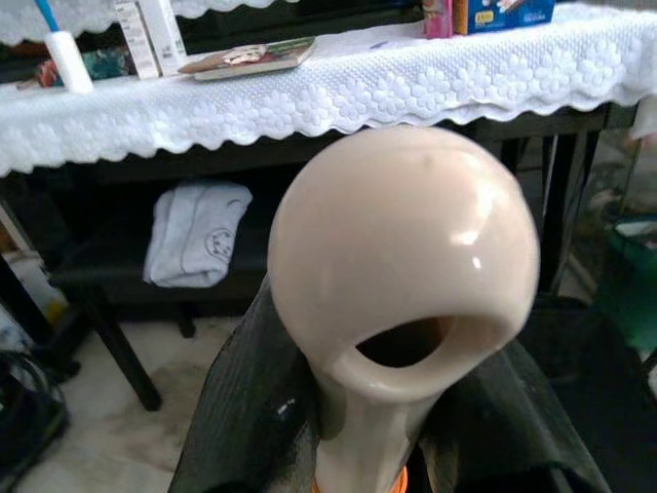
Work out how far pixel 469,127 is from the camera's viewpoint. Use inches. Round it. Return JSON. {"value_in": 25}
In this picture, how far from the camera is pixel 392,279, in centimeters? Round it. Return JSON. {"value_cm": 6}
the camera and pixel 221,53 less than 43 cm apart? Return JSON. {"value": false}
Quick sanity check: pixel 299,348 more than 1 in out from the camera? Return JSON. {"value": true}
